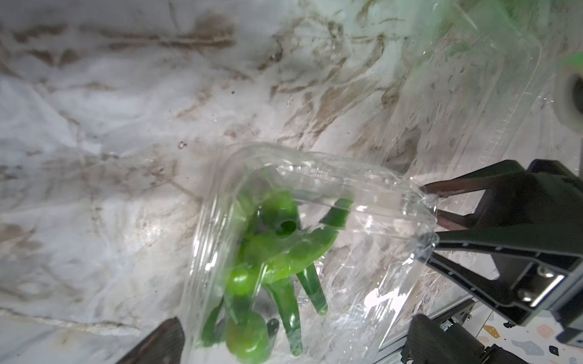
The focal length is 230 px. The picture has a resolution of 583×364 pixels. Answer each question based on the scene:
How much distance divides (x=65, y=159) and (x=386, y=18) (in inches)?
7.23

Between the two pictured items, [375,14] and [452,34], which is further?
[452,34]

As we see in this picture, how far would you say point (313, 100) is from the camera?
0.146m

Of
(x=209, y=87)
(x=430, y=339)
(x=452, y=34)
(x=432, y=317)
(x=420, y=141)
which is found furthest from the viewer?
(x=432, y=317)

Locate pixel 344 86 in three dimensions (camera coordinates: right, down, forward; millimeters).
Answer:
(34, -57, 152)

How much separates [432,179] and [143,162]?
248mm

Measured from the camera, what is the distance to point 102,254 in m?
0.123

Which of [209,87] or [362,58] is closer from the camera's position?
[209,87]

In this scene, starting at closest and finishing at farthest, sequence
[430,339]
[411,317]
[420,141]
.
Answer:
[430,339], [420,141], [411,317]

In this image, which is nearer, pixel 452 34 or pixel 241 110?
pixel 241 110

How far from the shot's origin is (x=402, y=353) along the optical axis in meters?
0.390

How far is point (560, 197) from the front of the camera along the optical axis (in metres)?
0.140

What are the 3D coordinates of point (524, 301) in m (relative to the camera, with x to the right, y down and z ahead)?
(0.143, 0.069, 0.136)

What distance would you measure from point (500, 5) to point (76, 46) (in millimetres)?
278

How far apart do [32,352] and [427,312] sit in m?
0.464

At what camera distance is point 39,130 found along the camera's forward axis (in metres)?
0.098

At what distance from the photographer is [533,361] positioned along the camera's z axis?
529 mm

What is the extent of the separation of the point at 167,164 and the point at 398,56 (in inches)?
6.32

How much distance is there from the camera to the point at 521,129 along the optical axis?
282 millimetres

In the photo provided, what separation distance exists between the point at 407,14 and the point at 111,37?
164 millimetres

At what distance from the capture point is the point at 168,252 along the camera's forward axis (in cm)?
13.9

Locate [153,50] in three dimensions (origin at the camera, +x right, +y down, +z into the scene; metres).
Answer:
(-0.059, -0.053, 0.105)

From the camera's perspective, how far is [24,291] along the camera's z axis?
114mm
